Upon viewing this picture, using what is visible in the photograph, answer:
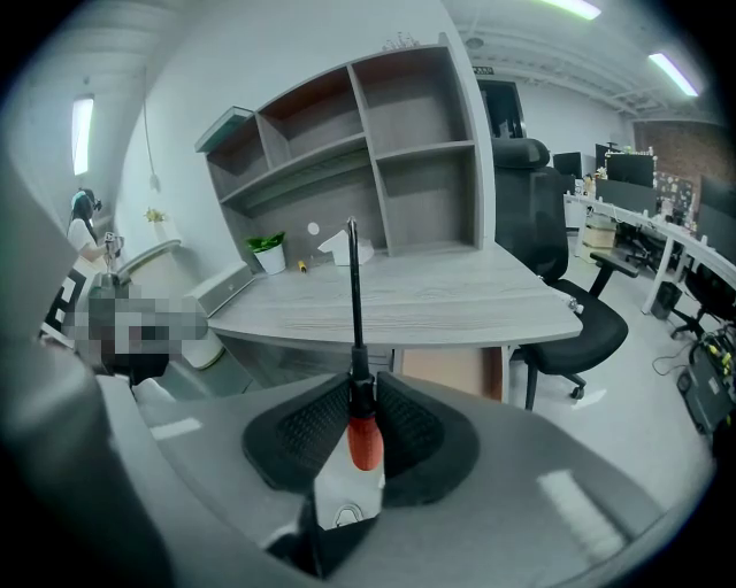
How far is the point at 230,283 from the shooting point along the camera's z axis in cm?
50.5

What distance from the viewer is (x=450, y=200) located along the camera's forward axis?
480 millimetres

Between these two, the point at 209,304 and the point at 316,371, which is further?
the point at 316,371

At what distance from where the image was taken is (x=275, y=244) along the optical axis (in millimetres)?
577

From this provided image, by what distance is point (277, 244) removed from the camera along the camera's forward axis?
0.588 meters

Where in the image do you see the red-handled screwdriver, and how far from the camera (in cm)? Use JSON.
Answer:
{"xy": [362, 442], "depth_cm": 10.2}

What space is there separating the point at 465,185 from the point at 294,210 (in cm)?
60.6

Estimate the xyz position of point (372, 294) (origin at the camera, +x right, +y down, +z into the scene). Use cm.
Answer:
(1.3, 1.1, 34.7)

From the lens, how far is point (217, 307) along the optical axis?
449 millimetres

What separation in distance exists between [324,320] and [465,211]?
52.1 cm

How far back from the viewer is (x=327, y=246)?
50.1 centimetres

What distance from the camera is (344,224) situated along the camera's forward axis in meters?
0.610

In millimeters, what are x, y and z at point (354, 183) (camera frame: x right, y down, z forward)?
(-35, -351, 525)

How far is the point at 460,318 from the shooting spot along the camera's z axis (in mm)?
233

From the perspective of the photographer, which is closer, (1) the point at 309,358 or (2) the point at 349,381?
(2) the point at 349,381

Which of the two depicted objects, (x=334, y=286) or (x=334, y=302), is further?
(x=334, y=286)

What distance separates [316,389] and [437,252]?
0.474 meters

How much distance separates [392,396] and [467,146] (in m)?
0.511
